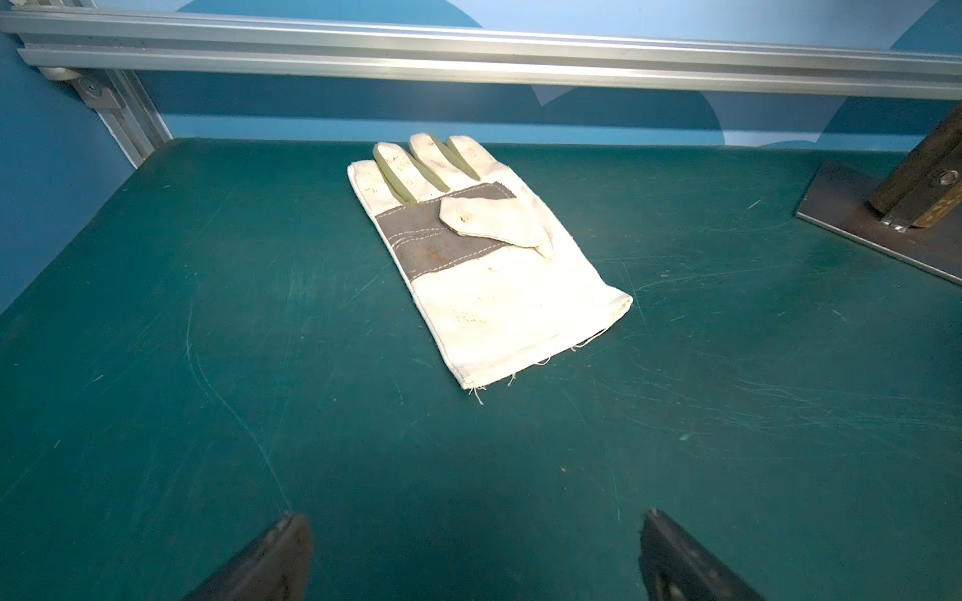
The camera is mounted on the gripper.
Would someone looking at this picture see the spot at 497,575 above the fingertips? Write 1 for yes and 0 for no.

0

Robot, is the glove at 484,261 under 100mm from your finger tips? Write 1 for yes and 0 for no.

0

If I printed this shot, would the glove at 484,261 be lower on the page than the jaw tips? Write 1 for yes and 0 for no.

0

